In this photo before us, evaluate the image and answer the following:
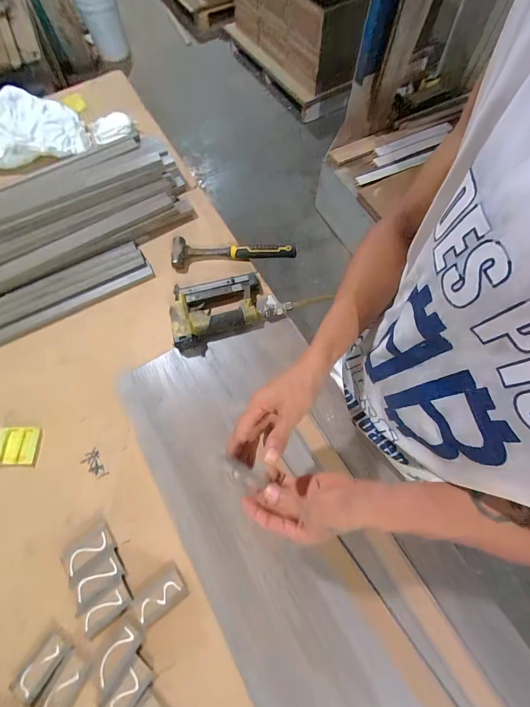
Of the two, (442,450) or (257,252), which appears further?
(257,252)

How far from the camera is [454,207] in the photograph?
234mm

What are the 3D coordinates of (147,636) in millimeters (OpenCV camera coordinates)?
(-176, 422, 450)

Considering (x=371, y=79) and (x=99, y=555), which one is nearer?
(x=99, y=555)

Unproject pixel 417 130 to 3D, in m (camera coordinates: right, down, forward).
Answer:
(0.886, -1.299, 1.724)

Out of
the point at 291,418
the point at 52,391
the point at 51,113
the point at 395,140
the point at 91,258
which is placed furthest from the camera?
the point at 395,140

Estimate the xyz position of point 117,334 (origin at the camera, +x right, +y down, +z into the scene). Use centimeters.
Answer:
(-32.1, -4.0, 64.9)

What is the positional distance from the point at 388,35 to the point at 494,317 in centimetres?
190.9

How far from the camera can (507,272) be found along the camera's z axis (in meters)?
0.195

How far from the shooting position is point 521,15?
18.8cm

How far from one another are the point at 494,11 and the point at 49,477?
274.7cm

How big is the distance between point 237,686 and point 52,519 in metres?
0.383

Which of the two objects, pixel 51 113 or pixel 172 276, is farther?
pixel 51 113

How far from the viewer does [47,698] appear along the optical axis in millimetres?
425

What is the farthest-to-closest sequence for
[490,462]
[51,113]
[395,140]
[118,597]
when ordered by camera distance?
[395,140] > [51,113] > [118,597] > [490,462]

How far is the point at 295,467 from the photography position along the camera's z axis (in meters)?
0.520

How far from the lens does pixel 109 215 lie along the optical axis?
681 millimetres

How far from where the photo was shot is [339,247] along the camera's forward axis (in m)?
1.968

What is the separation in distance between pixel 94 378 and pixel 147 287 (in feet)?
0.737

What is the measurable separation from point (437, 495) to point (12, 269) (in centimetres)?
88.5

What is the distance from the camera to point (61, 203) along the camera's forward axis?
26.61 inches

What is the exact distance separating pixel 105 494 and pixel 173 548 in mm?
150

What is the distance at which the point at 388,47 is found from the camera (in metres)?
1.425
